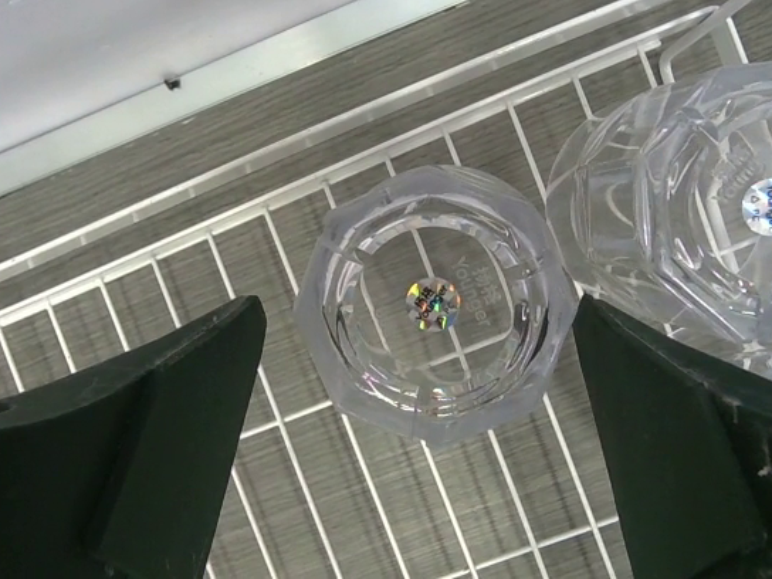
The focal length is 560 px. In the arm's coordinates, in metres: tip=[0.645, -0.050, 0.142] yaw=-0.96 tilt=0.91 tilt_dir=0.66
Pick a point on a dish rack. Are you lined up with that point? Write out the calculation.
Dish rack: pixel (288, 522)
Spot straight below the gripper: (417, 311)
Gap right in the picture ≈ -0.076 m
Gap up in the picture ≈ -0.115 m
Picture right, in the arm's axes = (cos(yaw), sin(yaw)) = (cos(-0.96), sin(-0.96)) = (0.574, -0.819)
Picture up, in the arm's axes = (-sin(yaw), cos(yaw)) = (0.819, 0.574)
Move = gap right × picture right + gap up × picture up = -0.076 × (0.574, -0.819) + (-0.115) × (0.819, 0.574) = (-0.138, -0.004) m
Goal = tip + move = (0.645, -0.050) + (-0.138, -0.004) = (0.507, -0.054) m
Length of the move = √((-0.138)² + (-0.004)²) = 0.138 m
Lined up (within 0.02 m)? 0.138 ≥ 0.02, so no
